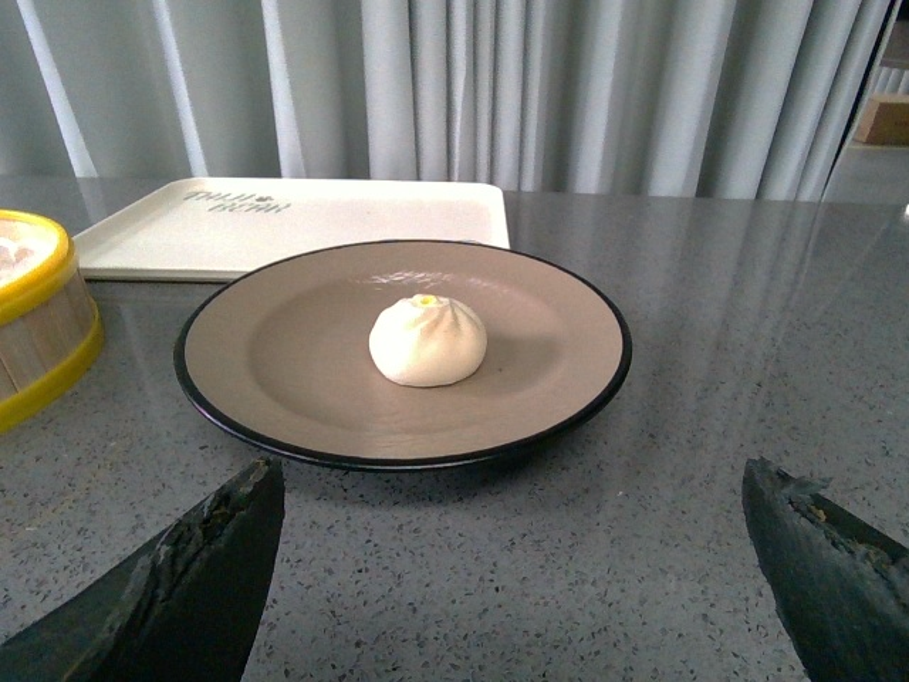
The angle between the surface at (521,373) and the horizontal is 18 deg.
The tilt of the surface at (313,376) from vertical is 74 deg.
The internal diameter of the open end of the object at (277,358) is 203 mm.
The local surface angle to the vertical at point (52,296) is 9 deg.
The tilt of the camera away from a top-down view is 60 deg.
